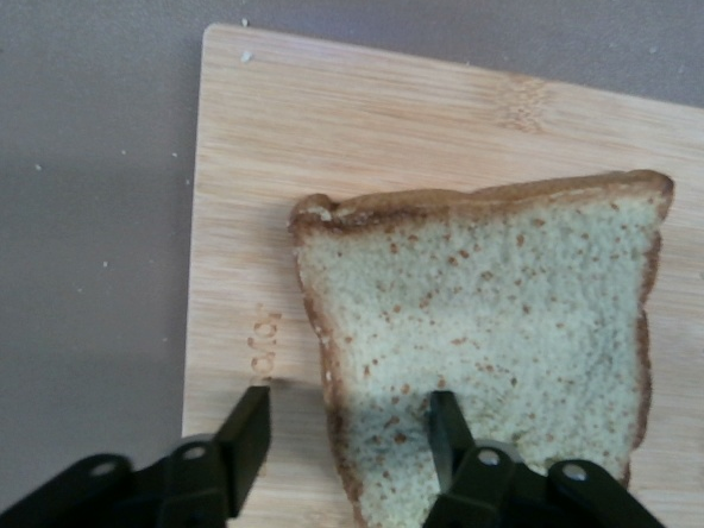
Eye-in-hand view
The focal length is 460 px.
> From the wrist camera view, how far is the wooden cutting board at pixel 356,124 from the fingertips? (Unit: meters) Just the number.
0.099
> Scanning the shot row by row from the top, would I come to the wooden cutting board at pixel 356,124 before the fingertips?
yes
